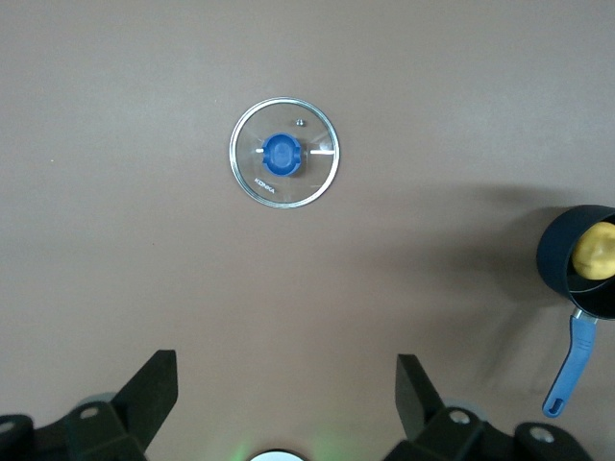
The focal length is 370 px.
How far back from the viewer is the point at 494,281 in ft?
2.09

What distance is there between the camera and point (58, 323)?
663mm

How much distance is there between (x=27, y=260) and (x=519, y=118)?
0.85 metres

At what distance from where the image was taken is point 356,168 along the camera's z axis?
598 millimetres

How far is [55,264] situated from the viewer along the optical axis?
2.099 feet

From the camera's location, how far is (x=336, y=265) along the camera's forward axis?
633 millimetres

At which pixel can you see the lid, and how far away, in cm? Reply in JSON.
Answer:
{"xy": [285, 154], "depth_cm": 53.8}

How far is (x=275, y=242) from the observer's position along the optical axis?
0.63m

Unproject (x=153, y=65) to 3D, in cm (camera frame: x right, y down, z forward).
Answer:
(-24.2, -26.0, 56.8)

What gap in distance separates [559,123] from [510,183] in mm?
116

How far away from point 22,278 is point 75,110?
1.011 ft

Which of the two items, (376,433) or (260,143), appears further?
(376,433)

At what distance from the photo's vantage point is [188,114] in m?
0.58

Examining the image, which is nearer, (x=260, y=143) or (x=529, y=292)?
(x=260, y=143)

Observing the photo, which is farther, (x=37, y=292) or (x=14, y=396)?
(x=14, y=396)

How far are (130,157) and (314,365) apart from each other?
0.47 m

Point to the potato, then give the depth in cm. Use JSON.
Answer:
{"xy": [596, 249], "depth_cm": 55.5}

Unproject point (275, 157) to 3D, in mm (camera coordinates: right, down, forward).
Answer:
(-51, -112, 538)

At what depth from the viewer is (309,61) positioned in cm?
56.4

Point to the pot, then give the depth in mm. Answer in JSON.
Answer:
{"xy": [555, 256], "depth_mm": 570}
